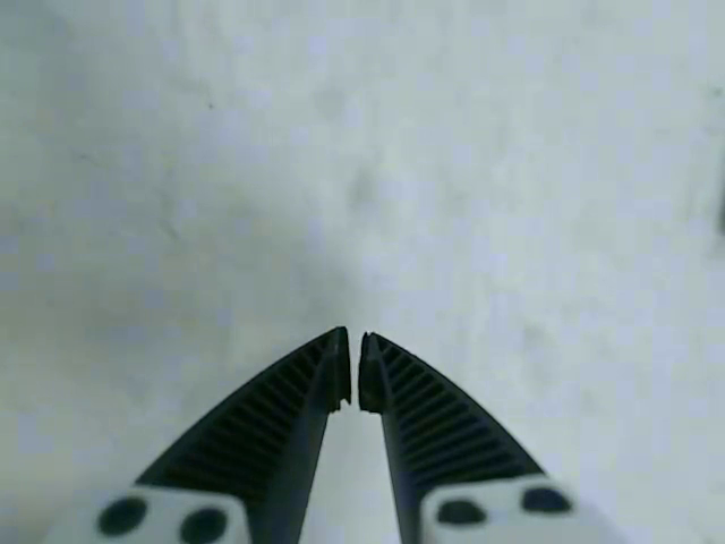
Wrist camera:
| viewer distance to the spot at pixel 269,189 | 0.123 metres. |
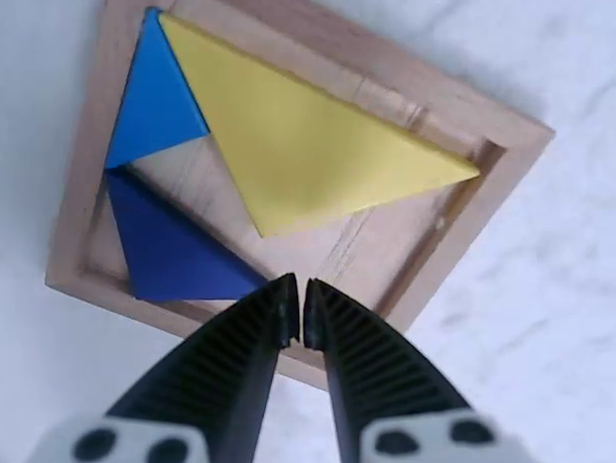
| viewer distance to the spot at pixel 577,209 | 0.142 metres. |
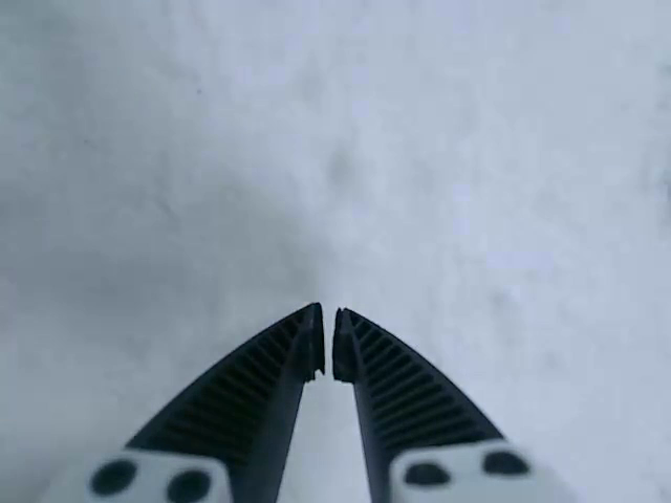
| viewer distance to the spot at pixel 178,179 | 0.125 metres. |
